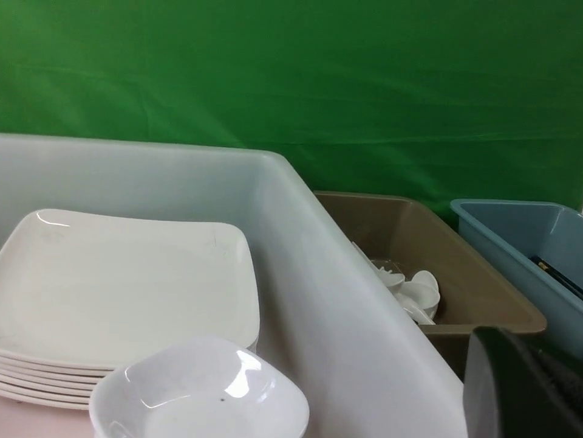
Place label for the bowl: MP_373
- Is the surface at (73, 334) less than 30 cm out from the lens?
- No.
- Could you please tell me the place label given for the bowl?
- MP_373
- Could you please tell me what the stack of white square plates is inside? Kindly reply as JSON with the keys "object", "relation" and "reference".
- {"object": "stack of white square plates", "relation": "in", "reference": "white tub"}
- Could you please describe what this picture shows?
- A white tub holding a stack of white plates and a white bowl stands beside a brown tub with white items and a blue tub, all in front of a green cloth backdrop.
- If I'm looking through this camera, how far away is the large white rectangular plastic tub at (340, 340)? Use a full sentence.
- The distance from the camera to the large white rectangular plastic tub at (340, 340) is 45.2 cm.
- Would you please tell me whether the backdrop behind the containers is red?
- No, it isn't.
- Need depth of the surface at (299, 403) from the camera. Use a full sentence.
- From the lens, the surface at (299, 403) is about 36.6 cm away.
